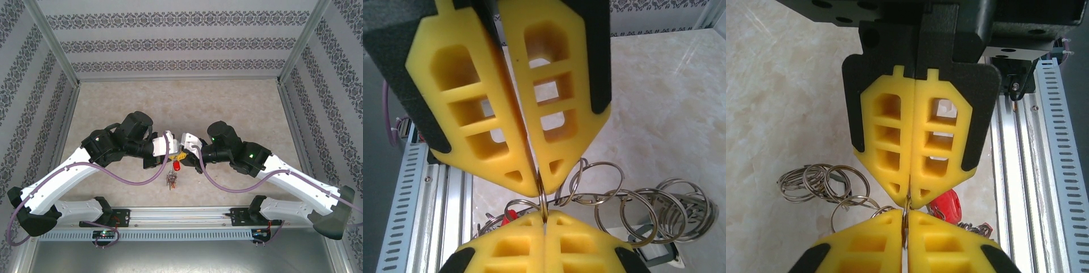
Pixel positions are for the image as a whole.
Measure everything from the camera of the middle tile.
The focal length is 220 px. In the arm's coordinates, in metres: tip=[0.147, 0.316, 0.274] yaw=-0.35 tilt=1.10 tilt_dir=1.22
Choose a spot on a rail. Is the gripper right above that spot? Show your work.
Rail: pixel (419, 204)
Going straight down, the gripper lands at: (546, 223)
Error right in the picture ≈ -0.201 m
Error up in the picture ≈ 0.105 m
Picture right, in the arm's axes = (cos(yaw), sin(yaw)) = (cos(-0.35), sin(-0.35)) = (0.939, -0.343)
Picture up, in the arm's axes = (-sin(yaw), cos(yaw)) = (0.343, 0.939)
Move = error right × picture right + error up × picture up = -0.201 × (0.939, -0.343) + 0.105 × (0.343, 0.939) = (-0.153, 0.168) m
New position = tip + move = (0.147, 0.316) + (-0.153, 0.168) = (-0.006, 0.484) m
Distance to move = √((-0.153)² + 0.168²) = 0.227 m
Lined up (within 0.02 m)? 0.227 ≥ 0.02, so no
